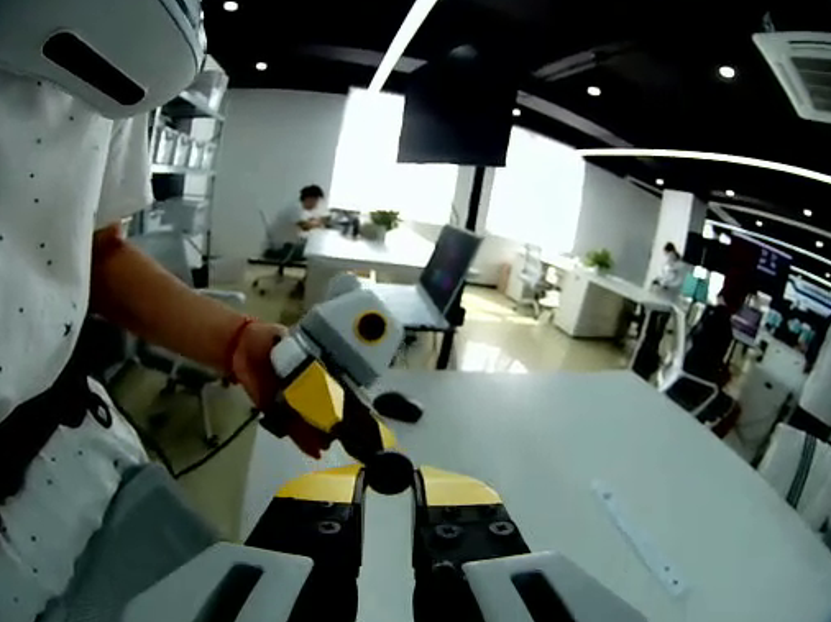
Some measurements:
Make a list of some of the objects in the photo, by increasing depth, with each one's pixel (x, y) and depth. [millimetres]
laptop: [426, 306], 1008 mm
white office chair: [169, 248], 1550 mm
metal shelf: [189, 104], 1942 mm
white desk: [403, 253], 2668 mm
green potted plant: [381, 222], 3266 mm
white office chair: [281, 255], 3371 mm
white desk: [592, 302], 3572 mm
green potted plant: [600, 260], 3911 mm
white office chair: [541, 294], 4372 mm

